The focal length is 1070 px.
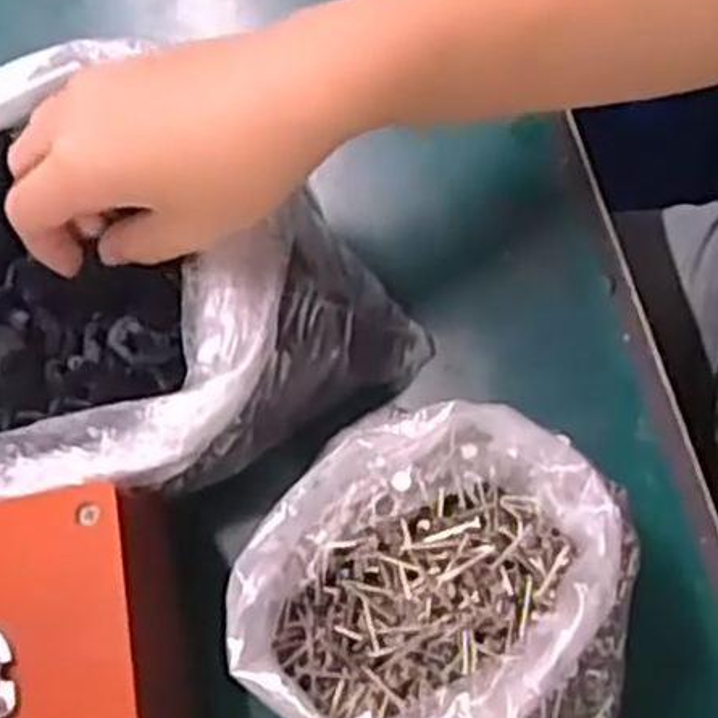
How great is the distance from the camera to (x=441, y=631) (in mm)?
330

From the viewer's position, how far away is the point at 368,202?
0.494 metres

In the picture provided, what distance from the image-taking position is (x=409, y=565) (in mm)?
339

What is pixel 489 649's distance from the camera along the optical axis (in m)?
0.323

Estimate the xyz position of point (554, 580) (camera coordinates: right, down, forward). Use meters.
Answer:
(0.061, 0.069, 0.327)

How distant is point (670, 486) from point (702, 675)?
0.225ft

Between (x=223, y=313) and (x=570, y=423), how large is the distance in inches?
5.33

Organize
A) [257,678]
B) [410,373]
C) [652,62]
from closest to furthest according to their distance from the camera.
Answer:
1. [257,678]
2. [652,62]
3. [410,373]

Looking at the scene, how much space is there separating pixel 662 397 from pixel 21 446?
230mm

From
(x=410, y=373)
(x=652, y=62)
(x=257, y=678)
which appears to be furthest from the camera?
(x=410, y=373)

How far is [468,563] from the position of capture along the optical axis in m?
0.334

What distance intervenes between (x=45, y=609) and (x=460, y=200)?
22.5 cm

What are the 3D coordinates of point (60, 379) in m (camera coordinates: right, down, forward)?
(-0.108, 0.008, 0.404)

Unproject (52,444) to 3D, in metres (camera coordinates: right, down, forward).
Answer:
(-0.102, 0.029, 0.373)

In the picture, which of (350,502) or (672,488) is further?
(672,488)

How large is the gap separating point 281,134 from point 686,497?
0.194m

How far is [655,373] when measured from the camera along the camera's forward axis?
0.398 m

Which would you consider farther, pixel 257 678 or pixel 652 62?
pixel 652 62

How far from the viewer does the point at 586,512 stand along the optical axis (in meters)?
0.315

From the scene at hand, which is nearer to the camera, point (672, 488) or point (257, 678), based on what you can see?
point (257, 678)

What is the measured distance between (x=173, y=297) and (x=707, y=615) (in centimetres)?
22.7

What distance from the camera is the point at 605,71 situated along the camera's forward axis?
0.378 metres

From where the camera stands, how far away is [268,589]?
32.6 cm
